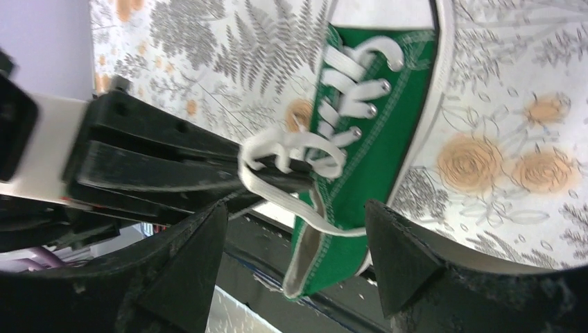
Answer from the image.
1. does the shoe at pixel (x=383, y=55) fall within 90 millimeters of gripper tips
no
